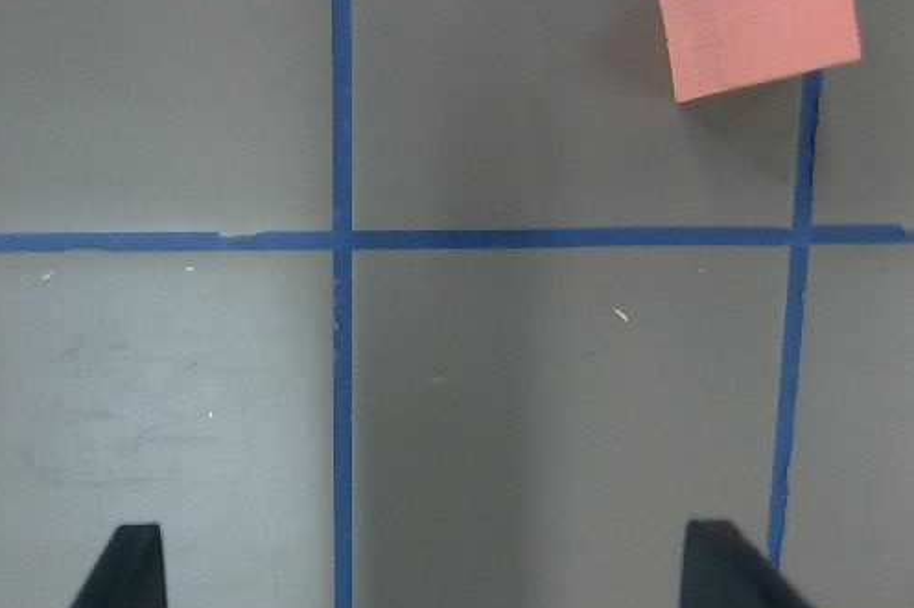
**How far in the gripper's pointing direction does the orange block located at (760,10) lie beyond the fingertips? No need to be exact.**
25 cm

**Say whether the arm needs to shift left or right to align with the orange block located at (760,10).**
right

